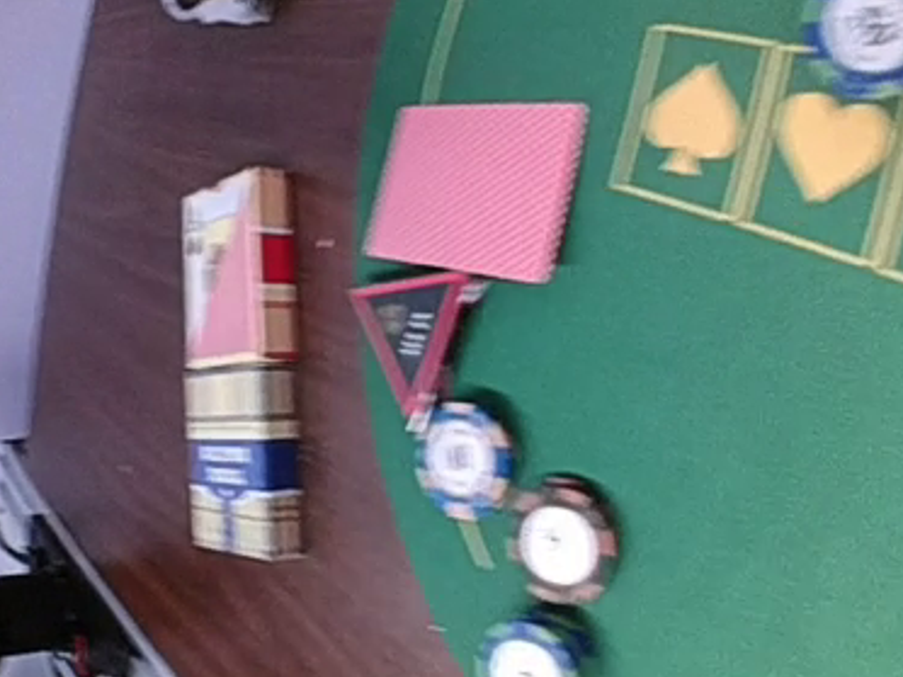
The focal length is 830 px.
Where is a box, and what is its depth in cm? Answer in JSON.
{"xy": [239, 231], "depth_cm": 38.9}
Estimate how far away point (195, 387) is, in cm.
41.7
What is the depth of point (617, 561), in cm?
24.7
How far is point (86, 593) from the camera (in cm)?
57.6
